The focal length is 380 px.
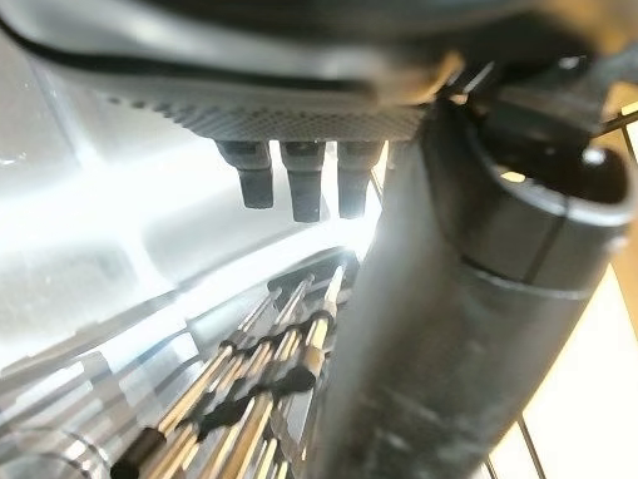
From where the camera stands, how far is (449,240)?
4.8 centimetres

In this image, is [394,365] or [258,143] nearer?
[394,365]

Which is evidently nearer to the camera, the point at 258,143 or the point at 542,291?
the point at 542,291

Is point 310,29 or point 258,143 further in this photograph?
point 258,143

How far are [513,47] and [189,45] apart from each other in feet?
0.138

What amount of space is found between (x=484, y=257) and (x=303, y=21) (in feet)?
0.120

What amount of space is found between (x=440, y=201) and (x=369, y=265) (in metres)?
0.018

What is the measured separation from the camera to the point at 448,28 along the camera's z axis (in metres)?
0.046

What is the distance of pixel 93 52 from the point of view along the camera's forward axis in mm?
56

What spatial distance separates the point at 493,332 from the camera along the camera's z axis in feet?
0.166

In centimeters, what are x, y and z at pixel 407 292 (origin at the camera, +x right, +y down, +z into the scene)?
(1.3, 0.8, 5.5)

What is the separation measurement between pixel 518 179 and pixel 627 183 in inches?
0.83

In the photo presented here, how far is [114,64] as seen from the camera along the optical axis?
0.058 m

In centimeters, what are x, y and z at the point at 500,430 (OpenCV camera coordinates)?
(3.1, 3.2, 6.1)

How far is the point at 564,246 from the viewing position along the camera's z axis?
0.142 ft

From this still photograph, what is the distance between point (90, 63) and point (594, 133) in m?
0.074

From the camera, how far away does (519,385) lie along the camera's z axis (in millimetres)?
55

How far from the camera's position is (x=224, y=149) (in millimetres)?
123

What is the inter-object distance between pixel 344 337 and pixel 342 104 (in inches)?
1.61

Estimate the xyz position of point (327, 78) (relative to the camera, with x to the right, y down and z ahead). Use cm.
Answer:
(0.1, -2.2, 5.3)

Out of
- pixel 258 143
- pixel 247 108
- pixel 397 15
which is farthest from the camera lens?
pixel 258 143

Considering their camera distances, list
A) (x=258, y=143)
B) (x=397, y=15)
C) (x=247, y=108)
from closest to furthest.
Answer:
(x=397, y=15) < (x=247, y=108) < (x=258, y=143)

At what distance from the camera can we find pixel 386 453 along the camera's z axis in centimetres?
6.7
